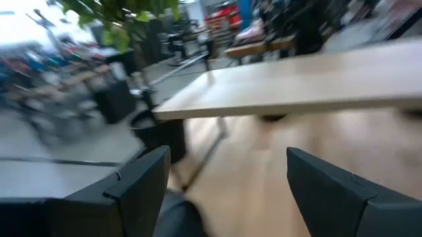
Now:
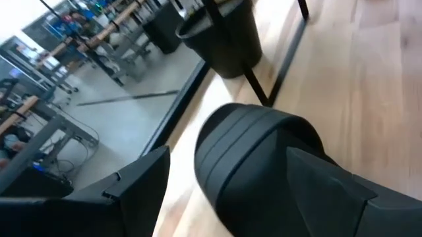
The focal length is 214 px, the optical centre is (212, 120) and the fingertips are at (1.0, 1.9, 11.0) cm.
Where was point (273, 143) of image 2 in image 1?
[175, 216]
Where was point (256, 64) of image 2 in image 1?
[181, 158]
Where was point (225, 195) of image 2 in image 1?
out of view
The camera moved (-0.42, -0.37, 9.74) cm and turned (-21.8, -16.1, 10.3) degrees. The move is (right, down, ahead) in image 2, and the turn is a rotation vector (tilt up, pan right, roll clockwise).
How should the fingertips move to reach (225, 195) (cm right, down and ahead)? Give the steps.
Match in image 1: out of view, so can't triangulate
Depth by eye ≈ 14.6 cm
Right of the camera = (x − centre x) × depth ÷ focal length = (225 − 212) × 14.6 ÷ 214 = 0.9 cm
Down from the camera = (y − centre y) × depth ÷ focal length = (195 − 120) × 14.6 ÷ 214 = 5.1 cm
Offset = (right, down, depth) − fingertips = (0.9, 5.1, 14.6) − (1.0, 1.9, 11.0) = (-0.1, 3.2, 3.6) cm
Between the fingers? no
